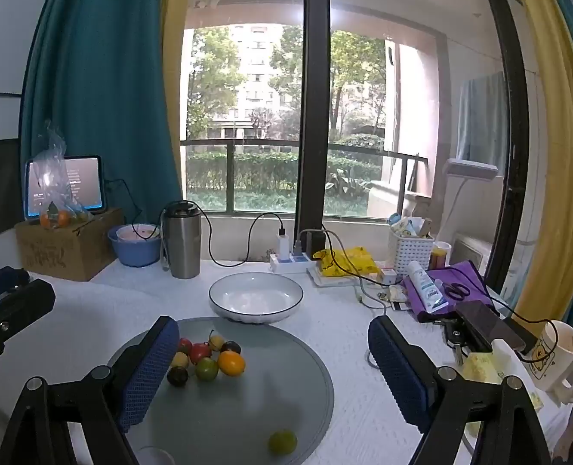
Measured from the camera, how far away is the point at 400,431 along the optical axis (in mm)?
223

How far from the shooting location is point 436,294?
0.455m

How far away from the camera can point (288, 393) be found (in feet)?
0.950

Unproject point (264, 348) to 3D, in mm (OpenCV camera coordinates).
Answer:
(-32, 176, 373)

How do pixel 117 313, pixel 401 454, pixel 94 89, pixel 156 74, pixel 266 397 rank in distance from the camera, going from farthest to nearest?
pixel 94 89, pixel 156 74, pixel 117 313, pixel 266 397, pixel 401 454

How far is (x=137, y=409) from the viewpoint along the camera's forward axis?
0.062 m

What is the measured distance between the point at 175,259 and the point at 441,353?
56.5 centimetres

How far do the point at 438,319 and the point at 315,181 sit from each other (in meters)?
0.463

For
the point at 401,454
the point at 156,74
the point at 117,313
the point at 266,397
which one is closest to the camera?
the point at 401,454

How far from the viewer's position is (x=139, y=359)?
73 mm

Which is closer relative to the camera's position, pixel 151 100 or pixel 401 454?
pixel 401 454

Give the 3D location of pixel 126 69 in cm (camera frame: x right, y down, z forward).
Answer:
(-43.9, -46.8, 53.9)

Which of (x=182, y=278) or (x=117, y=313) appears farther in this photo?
(x=182, y=278)

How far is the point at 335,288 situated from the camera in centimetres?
57.3

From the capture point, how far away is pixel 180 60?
0.500 metres

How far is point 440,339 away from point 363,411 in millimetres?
216

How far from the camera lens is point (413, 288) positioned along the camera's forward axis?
0.491 meters

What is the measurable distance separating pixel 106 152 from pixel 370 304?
2.636ft

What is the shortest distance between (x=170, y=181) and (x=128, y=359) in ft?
1.930

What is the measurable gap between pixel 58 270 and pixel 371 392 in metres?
0.700

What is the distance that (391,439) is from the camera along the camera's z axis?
214 millimetres

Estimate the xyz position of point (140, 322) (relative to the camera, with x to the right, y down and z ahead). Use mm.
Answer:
(-255, 158, 395)
